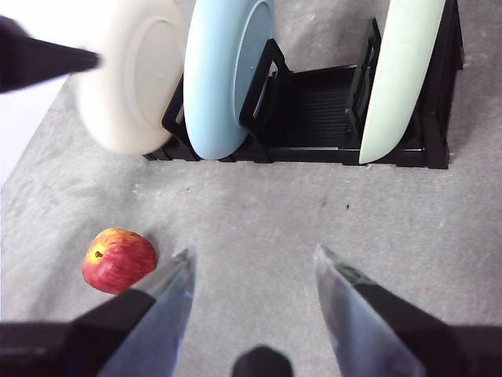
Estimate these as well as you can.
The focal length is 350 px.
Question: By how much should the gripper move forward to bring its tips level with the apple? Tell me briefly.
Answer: Approx. 21.1 cm.

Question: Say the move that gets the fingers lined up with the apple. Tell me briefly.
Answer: Move the gripper 14.6 cm left and 13.8 cm down.

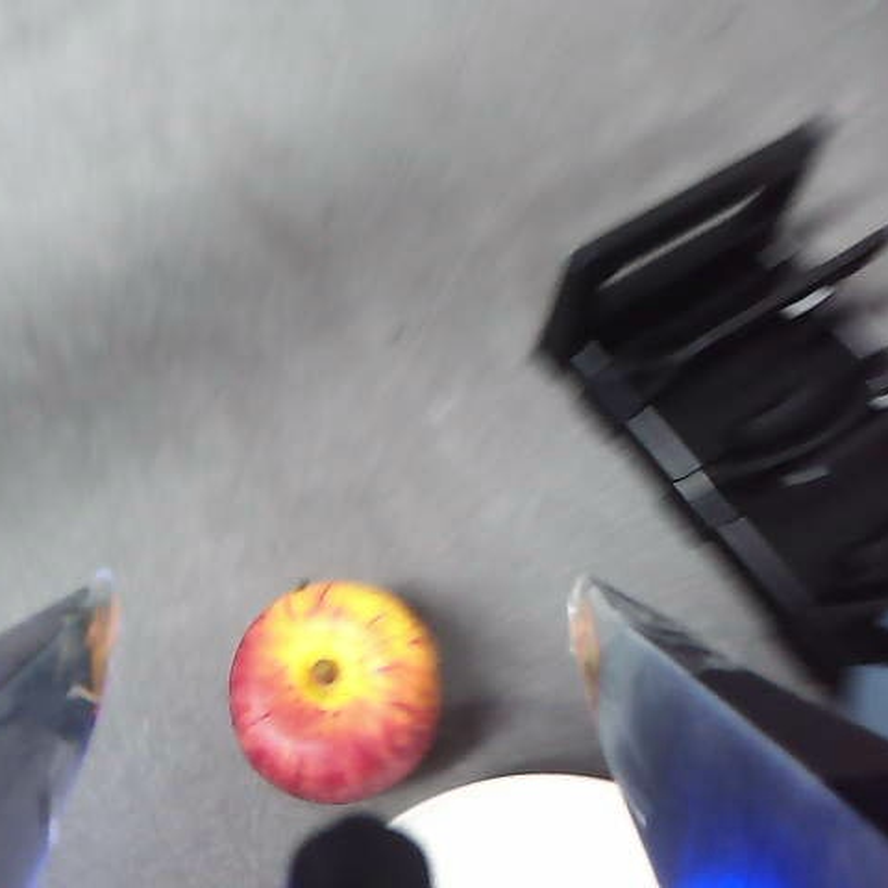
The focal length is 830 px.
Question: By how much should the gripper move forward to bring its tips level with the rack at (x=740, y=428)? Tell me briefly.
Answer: Approx. 19.3 cm.

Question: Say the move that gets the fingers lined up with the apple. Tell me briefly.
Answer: Move the gripper 0.4 cm left and 9.0 cm down.

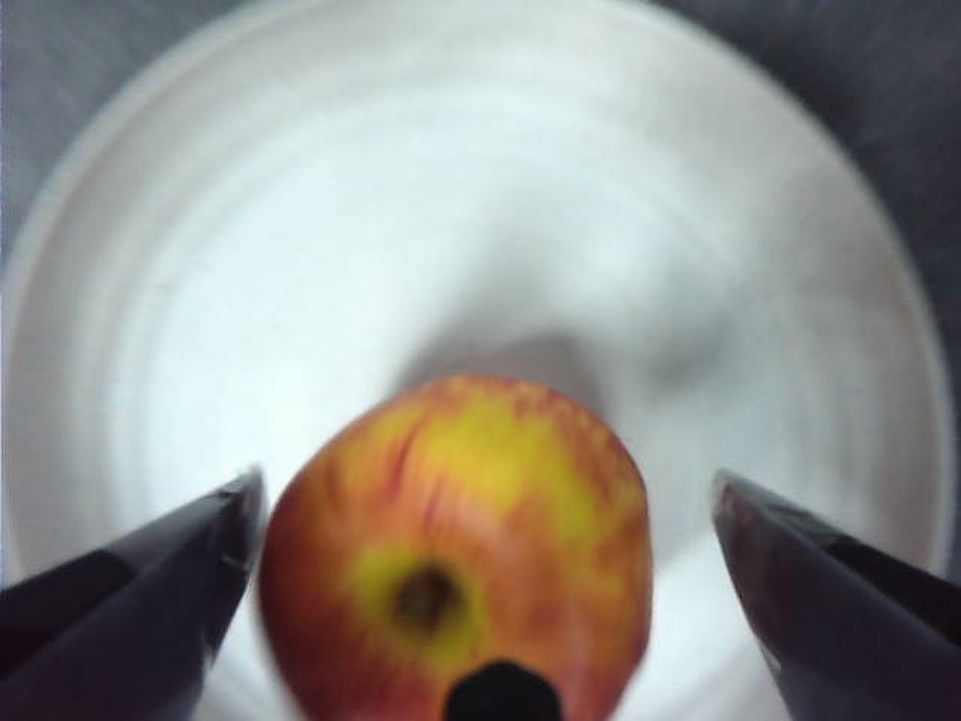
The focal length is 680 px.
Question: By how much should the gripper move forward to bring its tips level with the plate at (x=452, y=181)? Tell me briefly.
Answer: Approx. 4.7 cm.

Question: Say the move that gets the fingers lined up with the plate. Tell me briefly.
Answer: Move the gripper 0.9 cm left and 5.4 cm up.

